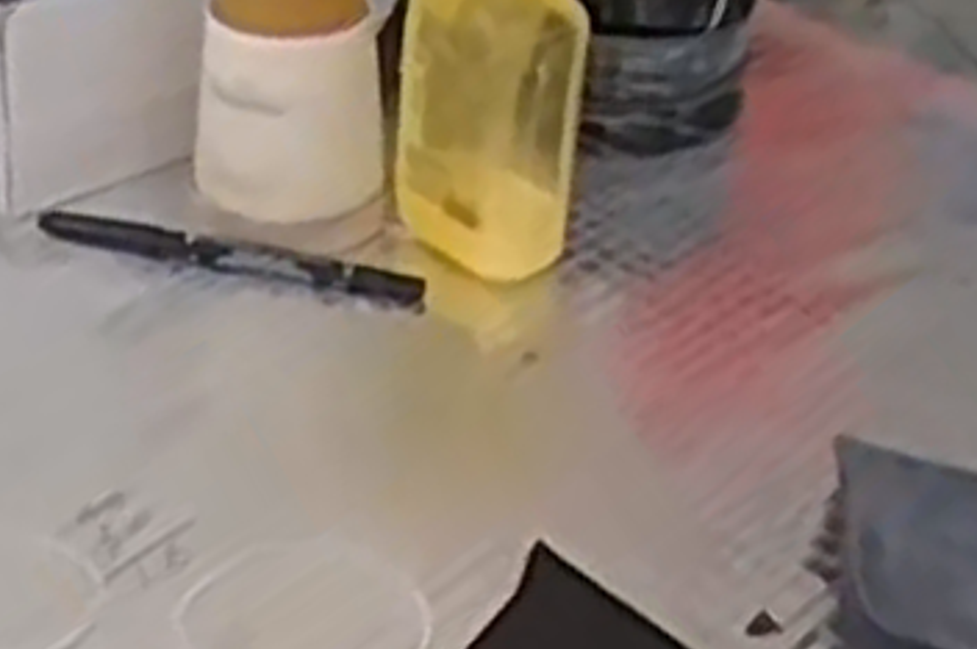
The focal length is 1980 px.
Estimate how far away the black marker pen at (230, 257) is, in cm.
73.6
